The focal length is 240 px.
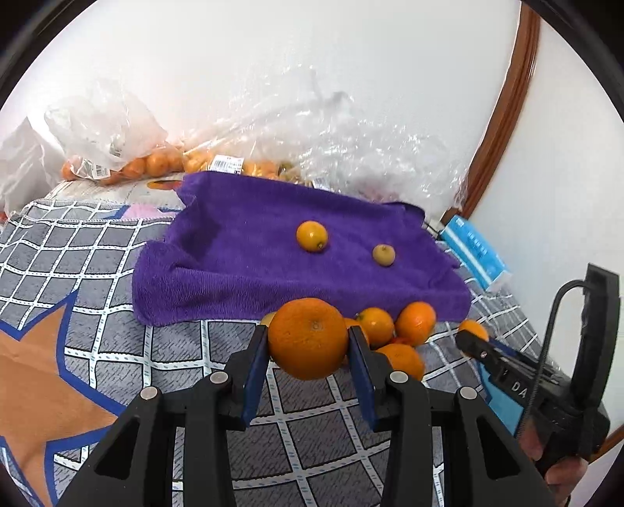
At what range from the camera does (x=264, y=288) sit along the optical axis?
16.1cm

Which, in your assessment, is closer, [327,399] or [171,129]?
[327,399]

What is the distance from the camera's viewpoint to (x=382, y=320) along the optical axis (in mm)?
184

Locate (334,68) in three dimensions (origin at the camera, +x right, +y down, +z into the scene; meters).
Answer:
(0.052, -0.393, 0.341)

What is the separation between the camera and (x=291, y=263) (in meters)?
0.24

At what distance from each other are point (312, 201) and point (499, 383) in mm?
314

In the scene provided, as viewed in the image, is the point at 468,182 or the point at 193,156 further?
the point at 468,182

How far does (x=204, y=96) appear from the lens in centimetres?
32.2

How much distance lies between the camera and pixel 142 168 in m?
0.28

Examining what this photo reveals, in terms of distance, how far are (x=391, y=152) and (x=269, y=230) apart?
24.4 centimetres

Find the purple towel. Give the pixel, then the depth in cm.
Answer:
(254, 250), 23.7 cm

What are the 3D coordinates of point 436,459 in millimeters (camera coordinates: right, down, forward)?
(92, 134, 113)

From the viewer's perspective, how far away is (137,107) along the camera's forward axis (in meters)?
0.21

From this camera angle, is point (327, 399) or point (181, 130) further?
point (181, 130)

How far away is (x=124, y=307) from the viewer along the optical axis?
0.14m

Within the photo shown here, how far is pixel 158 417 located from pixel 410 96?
0.63m

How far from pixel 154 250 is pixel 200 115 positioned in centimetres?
35.4

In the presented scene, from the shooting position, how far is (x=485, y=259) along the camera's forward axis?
1.126 ft
